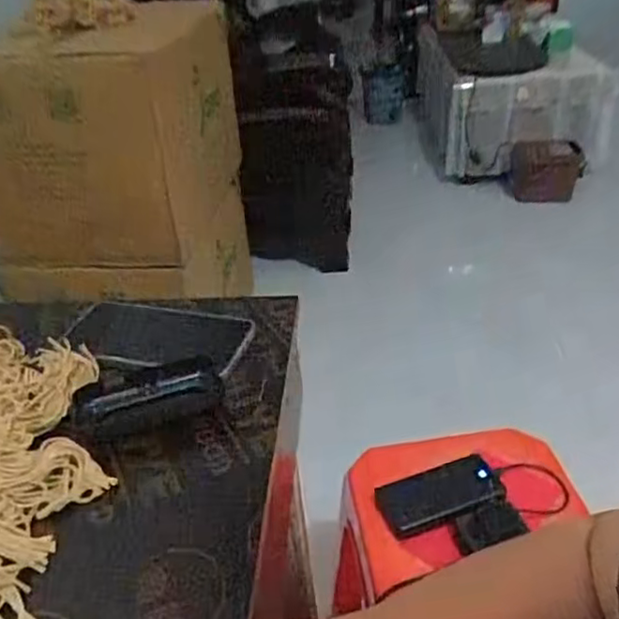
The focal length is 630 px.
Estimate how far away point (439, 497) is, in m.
0.84
